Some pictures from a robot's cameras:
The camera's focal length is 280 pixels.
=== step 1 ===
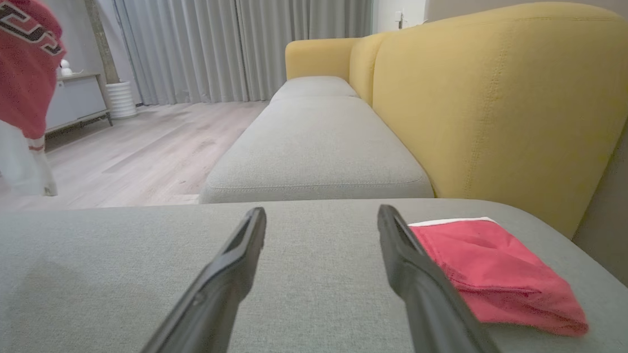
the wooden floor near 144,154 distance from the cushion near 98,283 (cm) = 191
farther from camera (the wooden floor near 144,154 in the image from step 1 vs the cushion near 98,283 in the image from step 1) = wooden floor
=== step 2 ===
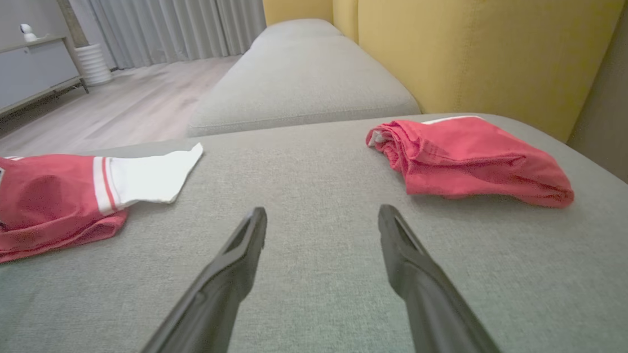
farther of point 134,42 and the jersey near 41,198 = point 134,42
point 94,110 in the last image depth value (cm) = 208
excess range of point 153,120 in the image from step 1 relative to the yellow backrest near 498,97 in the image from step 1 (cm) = 239
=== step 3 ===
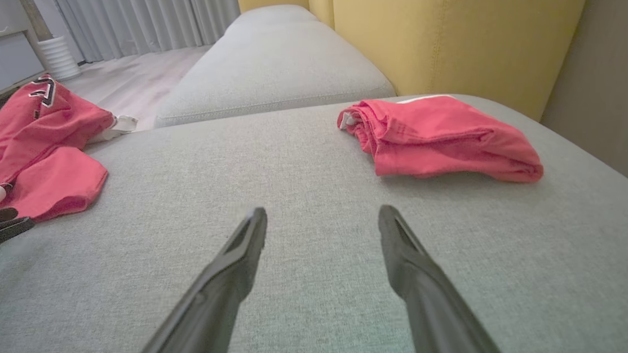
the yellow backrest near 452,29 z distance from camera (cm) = 50
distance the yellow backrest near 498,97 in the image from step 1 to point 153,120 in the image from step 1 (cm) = 313
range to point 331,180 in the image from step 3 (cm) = 26
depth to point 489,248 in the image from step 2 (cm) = 21
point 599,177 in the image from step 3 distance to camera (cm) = 25
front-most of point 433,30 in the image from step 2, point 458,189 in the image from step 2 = point 458,189 in the image from step 2
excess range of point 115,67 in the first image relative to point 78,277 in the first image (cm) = 272
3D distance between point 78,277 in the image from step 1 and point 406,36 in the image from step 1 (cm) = 113
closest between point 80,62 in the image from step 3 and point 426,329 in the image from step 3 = point 426,329 in the image from step 3
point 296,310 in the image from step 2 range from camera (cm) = 18
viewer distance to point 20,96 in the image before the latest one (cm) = 196
